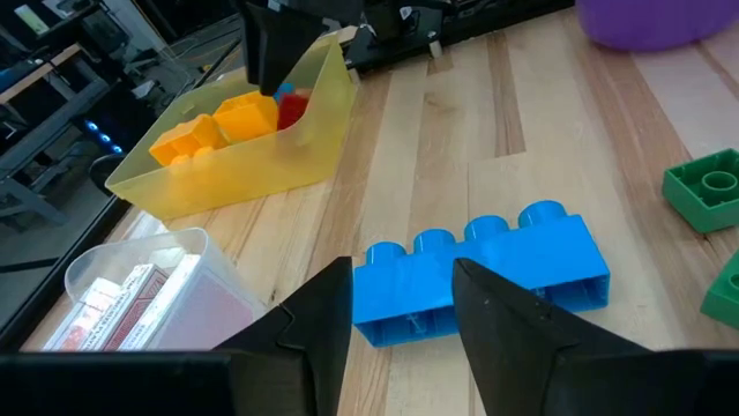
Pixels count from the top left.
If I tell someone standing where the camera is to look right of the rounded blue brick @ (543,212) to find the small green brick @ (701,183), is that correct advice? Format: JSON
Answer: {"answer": "yes"}
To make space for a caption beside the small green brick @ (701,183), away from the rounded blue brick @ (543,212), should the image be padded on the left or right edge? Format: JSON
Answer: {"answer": "right"}
